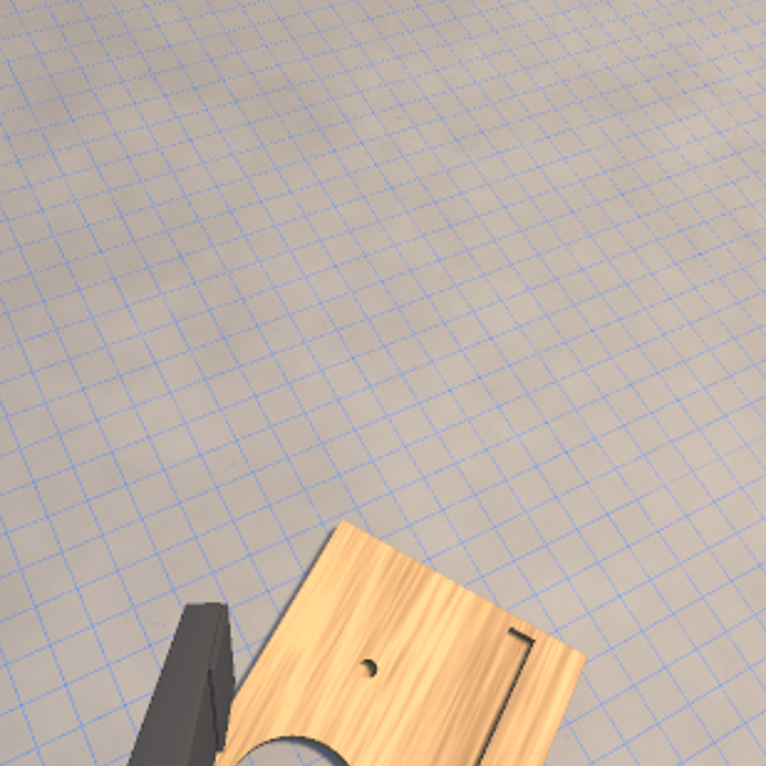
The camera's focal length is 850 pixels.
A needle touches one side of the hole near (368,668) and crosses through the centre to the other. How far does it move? Approximately 0.8 centimeters
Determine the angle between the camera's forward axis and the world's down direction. Approximately 32 degrees
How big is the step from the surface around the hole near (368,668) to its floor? Approximately 0.7 centimeters
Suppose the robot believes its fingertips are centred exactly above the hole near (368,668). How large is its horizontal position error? Approximately 3.9 centimeters
